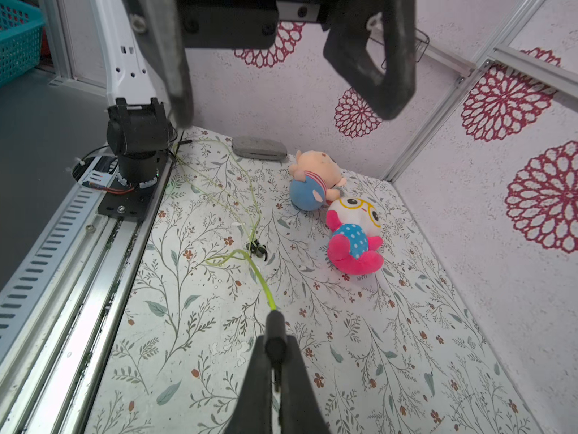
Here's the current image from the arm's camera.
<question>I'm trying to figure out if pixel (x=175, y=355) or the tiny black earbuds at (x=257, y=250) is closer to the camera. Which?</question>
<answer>pixel (x=175, y=355)</answer>
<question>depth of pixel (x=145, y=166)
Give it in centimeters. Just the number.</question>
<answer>41.1</answer>
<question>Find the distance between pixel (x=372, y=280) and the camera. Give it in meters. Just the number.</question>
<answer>0.540</answer>
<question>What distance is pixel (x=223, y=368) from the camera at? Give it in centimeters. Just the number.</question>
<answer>32.0</answer>
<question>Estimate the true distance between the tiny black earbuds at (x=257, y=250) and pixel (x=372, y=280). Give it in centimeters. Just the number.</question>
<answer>26.5</answer>
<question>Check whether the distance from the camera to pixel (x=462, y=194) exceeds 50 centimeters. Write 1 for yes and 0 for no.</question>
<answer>1</answer>
